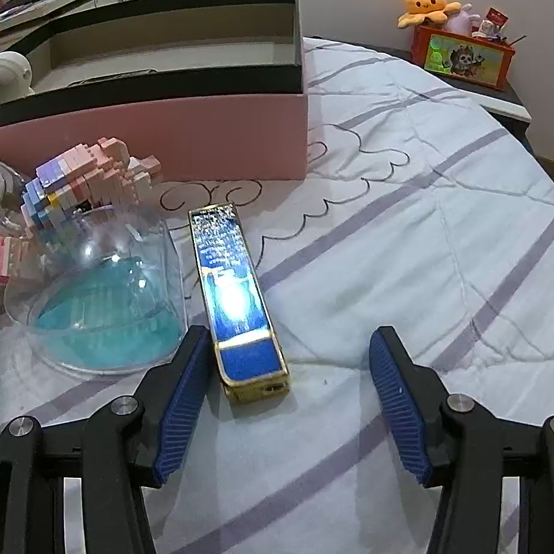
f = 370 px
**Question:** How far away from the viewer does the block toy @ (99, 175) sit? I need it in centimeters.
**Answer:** Looks like 12.5 cm.

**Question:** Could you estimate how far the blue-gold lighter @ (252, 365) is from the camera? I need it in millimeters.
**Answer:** The camera is 104 mm from the blue-gold lighter @ (252, 365).

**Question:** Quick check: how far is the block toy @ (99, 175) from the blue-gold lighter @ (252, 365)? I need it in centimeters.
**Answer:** Roughly 9.0 cm.

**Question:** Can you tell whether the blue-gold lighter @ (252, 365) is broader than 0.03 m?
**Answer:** No

